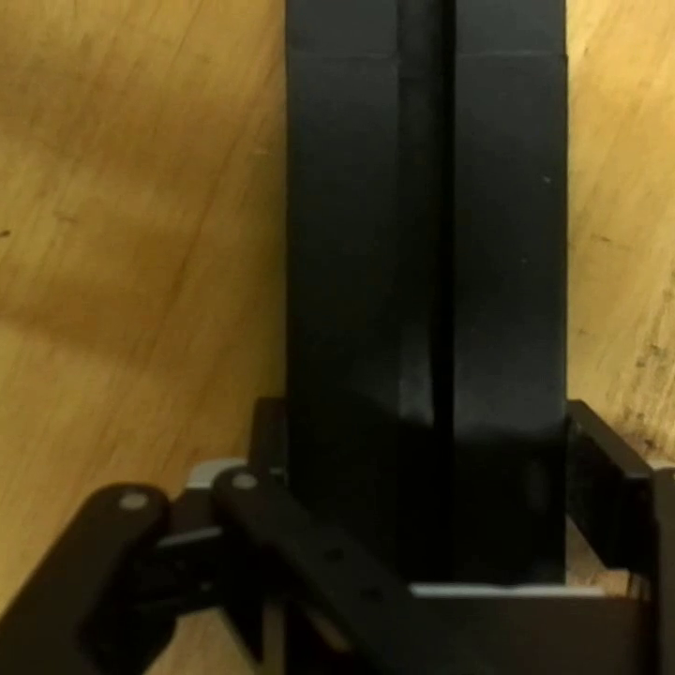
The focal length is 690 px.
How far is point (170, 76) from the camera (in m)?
0.168
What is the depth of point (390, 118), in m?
0.144
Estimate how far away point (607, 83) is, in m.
0.170
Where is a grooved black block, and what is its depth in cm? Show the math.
Position in the image: (508, 280)
Endpoints: (288, 291), (564, 291)
Apparent span = 564 − 288 = 276 px
Physical span ≈ 5.9 cm
Distance from the camera = focal length × physical span / apparent span = 690 × 5.9 / 276 = 14.8 cm
